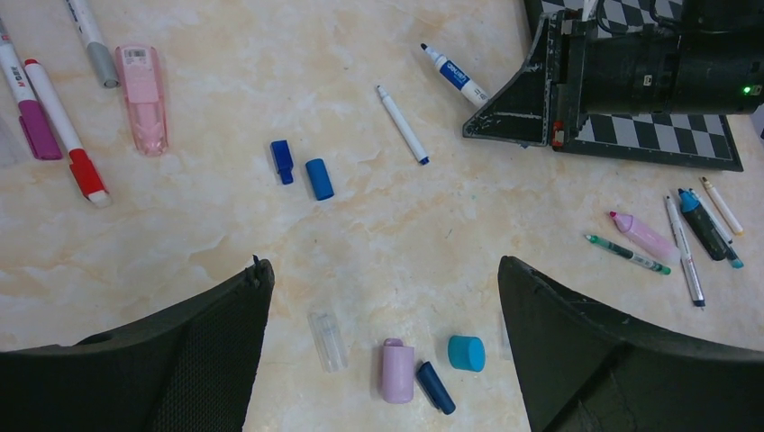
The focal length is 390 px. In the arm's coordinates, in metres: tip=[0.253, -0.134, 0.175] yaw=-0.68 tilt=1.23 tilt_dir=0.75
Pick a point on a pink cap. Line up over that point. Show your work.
Pink cap: pixel (396, 353)
Where the gripper would land: (312, 307)
Offset right in the picture ≈ 0.061 m
Offset up in the picture ≈ -0.032 m
Picture right, in the arm's axes = (cos(yaw), sin(yaw)) = (cos(-0.68), sin(-0.68)) = (0.778, -0.629)
Picture up, in the arm's axes = (-sin(yaw), cos(yaw)) = (0.629, 0.778)
Move = offset right × picture right + offset up × picture up = 0.061 × (0.778, -0.629) + (-0.032) × (0.629, 0.778) = (0.027, -0.063) m
Goal = tip + move = (0.253, -0.134) + (0.027, -0.063) = (0.280, -0.197) m
Distance to move = √(0.027² + (-0.063)²) = 0.069 m
Lined up to begin with (within 0.02 m)? 0.069 ≥ 0.02, so no
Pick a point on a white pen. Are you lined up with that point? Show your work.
White pen: pixel (388, 103)
Where the gripper would land: (312, 307)
Offset right in the picture ≈ 0.056 m
Offset up in the picture ≈ 0.184 m
Picture right, in the arm's axes = (cos(yaw), sin(yaw)) = (cos(-0.68), sin(-0.68)) = (0.778, -0.629)
Picture up, in the arm's axes = (-sin(yaw), cos(yaw)) = (0.629, 0.778)
Move = offset right × picture right + offset up × picture up = 0.056 × (0.778, -0.629) + 0.184 × (0.629, 0.778) = (0.159, 0.108) m
Goal = tip + move = (0.253, -0.134) + (0.159, 0.108) = (0.412, -0.026) m
Distance to move = √(0.159² + 0.108²) = 0.192 m
Lined up (within 0.02 m)? 0.192 ≥ 0.02, so no
